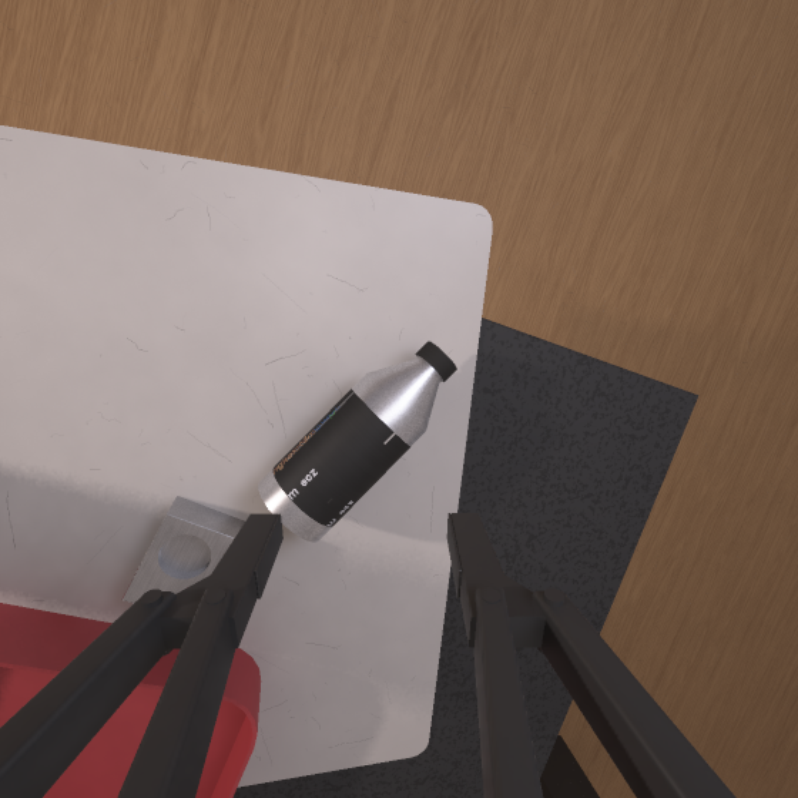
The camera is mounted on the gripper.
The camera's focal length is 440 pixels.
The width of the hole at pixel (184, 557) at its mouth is 0.035 m.
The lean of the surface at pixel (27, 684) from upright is 90°.
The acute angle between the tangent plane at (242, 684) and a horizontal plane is 90°.
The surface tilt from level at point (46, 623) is 90°.
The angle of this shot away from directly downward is 18°.
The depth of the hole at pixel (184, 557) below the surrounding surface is 0.008 m.
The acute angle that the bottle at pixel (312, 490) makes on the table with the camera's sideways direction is 44°.
